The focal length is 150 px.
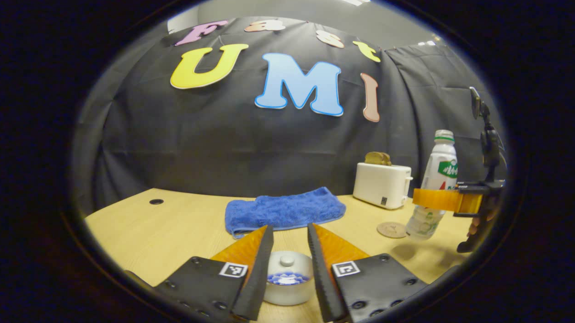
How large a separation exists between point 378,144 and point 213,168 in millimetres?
752

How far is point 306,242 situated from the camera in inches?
10.54

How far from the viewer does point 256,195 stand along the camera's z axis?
54.6cm

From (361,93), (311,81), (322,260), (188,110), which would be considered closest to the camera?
(322,260)

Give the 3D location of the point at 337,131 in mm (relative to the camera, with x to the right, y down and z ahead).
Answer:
(204, -140, 574)

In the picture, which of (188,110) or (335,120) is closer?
(188,110)

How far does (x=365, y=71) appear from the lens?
59.3 cm

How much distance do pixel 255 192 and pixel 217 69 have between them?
0.60m

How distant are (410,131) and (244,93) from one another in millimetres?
934

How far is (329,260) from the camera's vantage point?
0.07 m

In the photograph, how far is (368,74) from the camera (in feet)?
1.97

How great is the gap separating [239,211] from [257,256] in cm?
30.1

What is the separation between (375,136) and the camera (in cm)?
62.9

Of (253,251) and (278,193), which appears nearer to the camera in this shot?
(253,251)

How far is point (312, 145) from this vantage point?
558 millimetres

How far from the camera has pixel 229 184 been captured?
52.1 cm

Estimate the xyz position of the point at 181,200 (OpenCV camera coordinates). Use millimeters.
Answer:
(-392, 160, 422)
